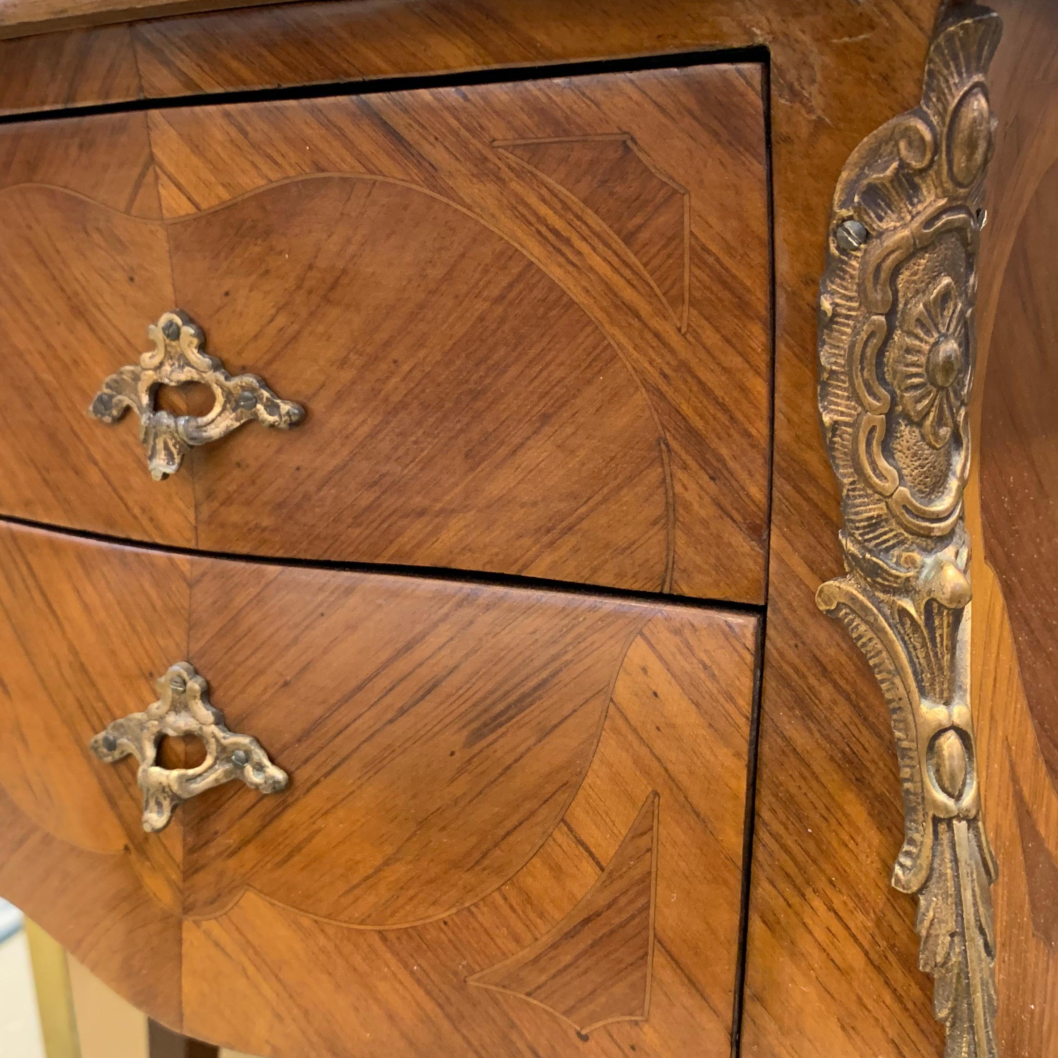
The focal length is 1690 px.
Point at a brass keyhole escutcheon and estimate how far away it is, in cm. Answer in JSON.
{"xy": [178, 372], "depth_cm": 52.4}
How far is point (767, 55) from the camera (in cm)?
43.1
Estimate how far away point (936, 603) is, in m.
0.438
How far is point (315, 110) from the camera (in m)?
0.487
